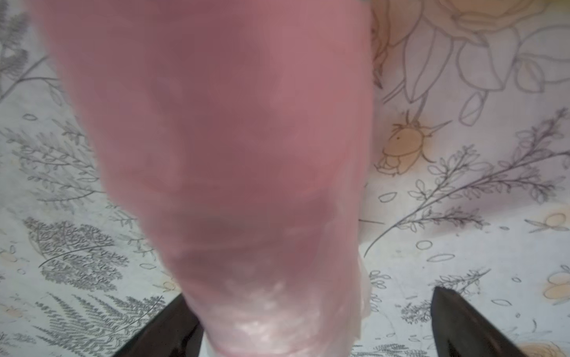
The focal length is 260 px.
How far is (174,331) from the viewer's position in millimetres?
92

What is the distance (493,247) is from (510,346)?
55 mm

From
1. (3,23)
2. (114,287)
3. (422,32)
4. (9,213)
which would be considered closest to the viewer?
(422,32)

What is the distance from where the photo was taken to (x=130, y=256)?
0.532 feet

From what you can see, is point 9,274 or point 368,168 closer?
point 368,168

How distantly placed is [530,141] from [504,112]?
0.59 inches

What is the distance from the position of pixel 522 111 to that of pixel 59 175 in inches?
7.19

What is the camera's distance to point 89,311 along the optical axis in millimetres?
212

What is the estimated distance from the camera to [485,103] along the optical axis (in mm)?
74

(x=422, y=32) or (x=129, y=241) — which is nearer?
(x=422, y=32)

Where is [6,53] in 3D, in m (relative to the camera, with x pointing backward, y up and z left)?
(-0.096, 0.039, 0.092)

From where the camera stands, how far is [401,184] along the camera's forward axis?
98mm

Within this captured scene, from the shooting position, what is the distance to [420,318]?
0.151 metres

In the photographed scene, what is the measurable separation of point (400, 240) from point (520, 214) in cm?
4.7

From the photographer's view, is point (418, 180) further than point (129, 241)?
No

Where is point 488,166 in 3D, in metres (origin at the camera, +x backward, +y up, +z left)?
(-0.086, 0.004, -0.073)

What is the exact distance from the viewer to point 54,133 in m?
0.115

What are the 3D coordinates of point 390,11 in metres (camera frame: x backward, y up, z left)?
(-0.065, 0.042, -0.028)

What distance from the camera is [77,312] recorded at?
217 millimetres

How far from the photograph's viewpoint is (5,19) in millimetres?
89

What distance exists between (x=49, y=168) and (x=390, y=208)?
148mm

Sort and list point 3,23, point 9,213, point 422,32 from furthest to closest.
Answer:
point 9,213 → point 3,23 → point 422,32

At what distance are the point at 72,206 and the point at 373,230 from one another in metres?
0.144
